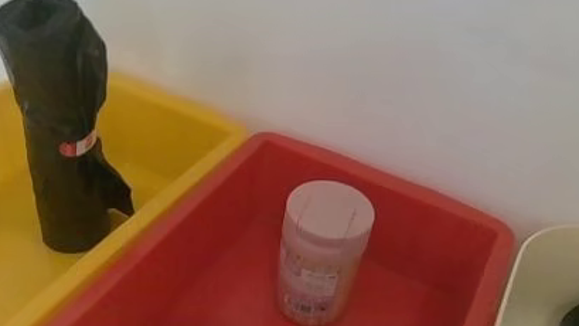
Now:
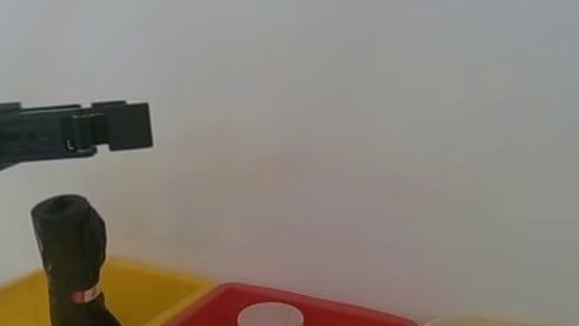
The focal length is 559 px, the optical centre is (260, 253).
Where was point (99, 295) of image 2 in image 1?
[96, 143]
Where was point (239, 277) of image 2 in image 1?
[279, 121]
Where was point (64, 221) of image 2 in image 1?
[46, 43]
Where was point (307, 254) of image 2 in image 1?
[379, 108]
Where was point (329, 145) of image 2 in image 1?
out of view
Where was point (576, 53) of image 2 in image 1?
out of view
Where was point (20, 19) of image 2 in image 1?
out of view
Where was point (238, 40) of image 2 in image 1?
out of view
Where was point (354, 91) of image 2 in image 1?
out of view
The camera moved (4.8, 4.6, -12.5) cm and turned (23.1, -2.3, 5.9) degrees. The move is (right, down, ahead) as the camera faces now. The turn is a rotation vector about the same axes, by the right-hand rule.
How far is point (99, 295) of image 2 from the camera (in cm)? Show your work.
In image 1: (96, 143)
Lens distortion: small
Without the rotation = (96, 143) rotated by (-23.1, 2.3, -5.9) degrees = (120, 388)
Parallax in y = 388 - 295 = 93 px
Pixels from centre = 388 - 253 = 135 px
Depth = (focal length * move down - pixels from centre * move ahead) / parallax = (559 * 4.6 - 135 * (-12.5)) / 93 = (2571.4 - (-1687.5)) / 93 = 4258.9 / 93 = 45.8 cm
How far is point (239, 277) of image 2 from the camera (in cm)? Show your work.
In image 1: (279, 121)
Lens distortion: small
Without the rotation = (279, 121) rotated by (-23.1, 2.3, -5.9) degrees = (300, 347)
Parallax in y = 347 - 277 = 70 px
Pixels from centre = 347 - 253 = 94 px
Depth = (focal length * move down - pixels from centre * move ahead) / parallax = (559 * 4.6 - 94 * (-12.5)) / 70 = (2571.4 - (-1175)) / 70 = 3746.4 / 70 = 53.5 cm
